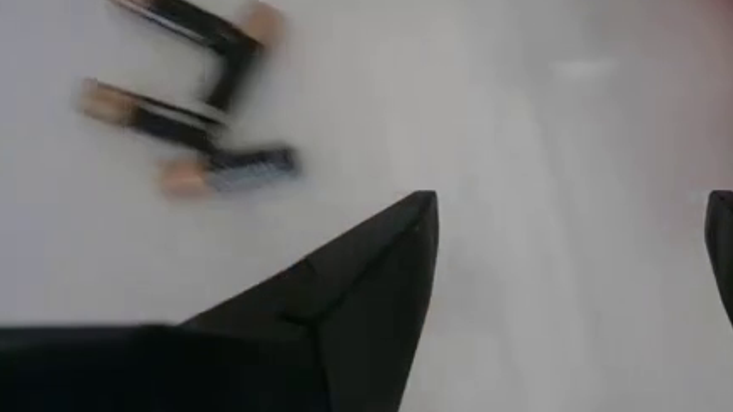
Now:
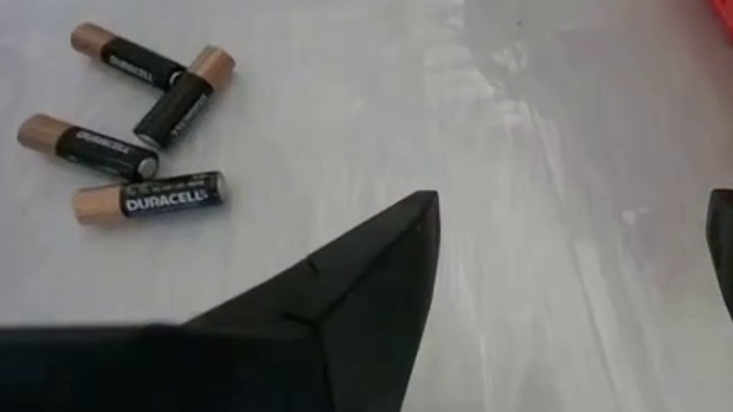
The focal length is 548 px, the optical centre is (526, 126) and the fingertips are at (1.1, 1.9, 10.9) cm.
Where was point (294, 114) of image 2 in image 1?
[348, 72]
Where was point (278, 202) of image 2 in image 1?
[347, 168]
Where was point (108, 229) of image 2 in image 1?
[190, 198]
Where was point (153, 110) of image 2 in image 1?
[211, 75]
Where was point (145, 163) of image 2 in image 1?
[217, 136]
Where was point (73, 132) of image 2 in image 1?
[138, 105]
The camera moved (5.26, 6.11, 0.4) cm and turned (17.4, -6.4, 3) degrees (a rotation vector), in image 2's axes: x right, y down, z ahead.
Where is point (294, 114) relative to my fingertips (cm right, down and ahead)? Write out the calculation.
In image 1: (348, 72)
Lens distortion: small
Without the rotation = (348, 72) rotated by (-17.4, 6.4, -3) degrees = (413, 247)
Shift in y = 247 - 114 = 133 px
Pixels from centre = 247 - 126 = 121 px
Depth = (focal length · move down - pixels from centre · move ahead) / shift = (548 · 6.11 - 121 · 0.4) / 133 = (3348.28 - 48.4) / 133 = 3299.88 / 133 = 24.8 cm
Right of the camera = (x - centre x) · depth / focal length = (294 - 526) · 24.8 / 548 = -10.5 cm
Down from the camera = (y - centre y) · depth / focal length = (114 - 126) · 24.8 / 548 = -0.5 cm
Offset = (right, down, depth) - fingertips = (-10.5, -0.5, 24.8) - (1.1, 1.9, 10.9) = (-11.6, -2.4, 13.9) cm
If I closed now, would that point be between the fingertips? no
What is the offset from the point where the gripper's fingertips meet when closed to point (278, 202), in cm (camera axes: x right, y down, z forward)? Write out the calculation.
In image 1: (347, 168)
Lens distortion: small
Without the rotation = (347, 168) rotated by (-17.4, 6.4, -3) degrees = (409, 349)
Shift in y = 349 - 202 = 147 px
Pixels from centre = 349 - 126 = 223 px
Depth = (focal length · move down - pixels from centre · move ahead) / shift = (548 · 6.11 - 223 · 0.4) / 147 = (3348.28 - 89.2) / 147 = 3259.08 / 147 = 22.2 cm
Right of the camera = (x - centre x) · depth / focal length = (278 - 526) · 22.2 / 548 = -10.0 cm
Down from the camera = (y - centre y) · depth / focal length = (202 - 126) · 22.2 / 548 = 3.1 cm
Offset = (right, down, depth) - fingertips = (-10.0, 3.1, 22.2) - (1.1, 1.9, 10.9) = (-11.1, 1.2, 11.3) cm
If I closed now, would that point be between the fingertips? no
